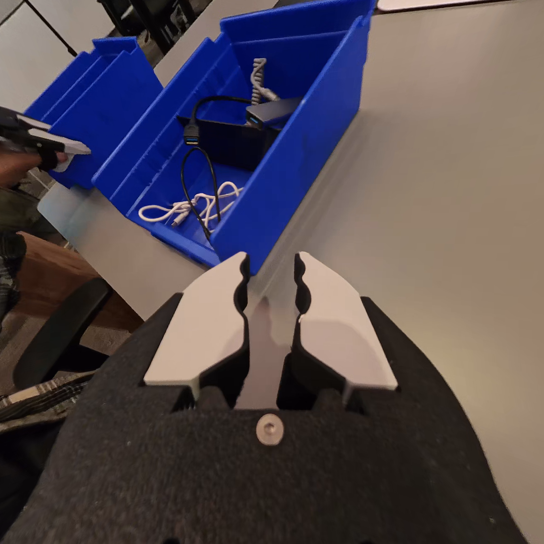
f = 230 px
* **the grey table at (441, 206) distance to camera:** 22 centimetres
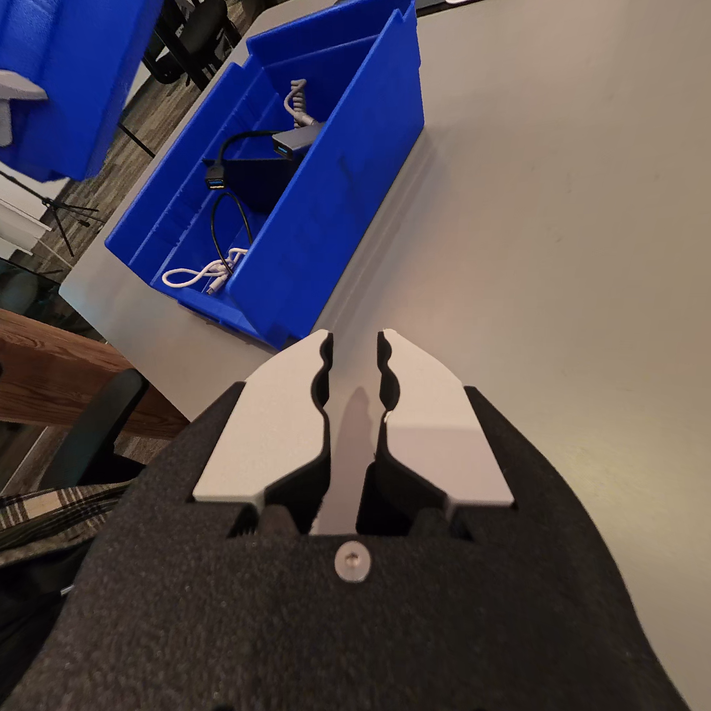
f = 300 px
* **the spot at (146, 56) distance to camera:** 185 centimetres
